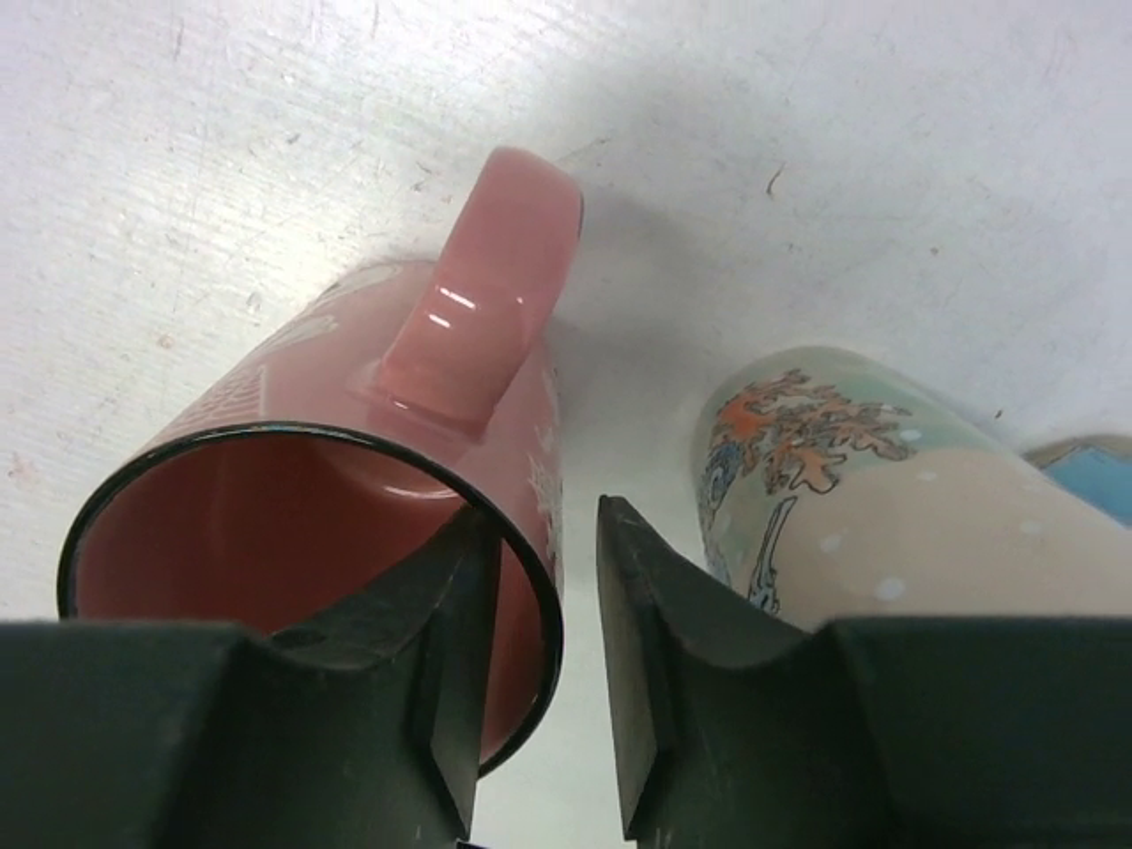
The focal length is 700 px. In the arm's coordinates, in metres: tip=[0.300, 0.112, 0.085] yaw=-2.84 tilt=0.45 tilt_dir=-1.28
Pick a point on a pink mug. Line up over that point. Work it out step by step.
Pink mug: pixel (398, 407)
Going straight down, the gripper lands at: (548, 509)
Offset right in the picture ≈ -0.024 m
Offset up in the picture ≈ 0.035 m
Picture right, in the arm's axes = (cos(yaw), sin(yaw)) = (cos(-2.84), sin(-2.84)) = (-0.955, -0.297)
Picture up, in the arm's axes = (-sin(yaw), cos(yaw)) = (0.297, -0.955)
Move = offset right × picture right + offset up × picture up = -0.024 × (-0.955, -0.297) + 0.035 × (0.297, -0.955) = (0.033, -0.026) m
Target = tip + move = (0.300, 0.112) + (0.033, -0.026) = (0.333, 0.086) m
Distance to move = √(0.033² + (-0.026)²) = 0.042 m
Lined up already (within 0.02 m)? 0.042 ≥ 0.02, so no
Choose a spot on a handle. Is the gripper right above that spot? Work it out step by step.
Handle: pixel (462, 345)
Going straight down, the gripper lands at: (548, 509)
Offset right in the picture ≈ -0.013 m
Offset up in the picture ≈ 0.045 m
Picture right, in the arm's axes = (cos(yaw), sin(yaw)) = (cos(-2.84), sin(-2.84)) = (-0.955, -0.297)
Picture up, in the arm's axes = (-sin(yaw), cos(yaw)) = (0.297, -0.955)
Move = offset right × picture right + offset up × picture up = -0.013 × (-0.955, -0.297) + 0.045 × (0.297, -0.955) = (0.026, -0.039) m
Target = tip + move = (0.300, 0.112) + (0.026, -0.039) = (0.326, 0.073) m
Distance to move = √(0.026² + (-0.039)²) = 0.047 m
Lined up (within 0.02 m)? 0.047 ≥ 0.02, so no
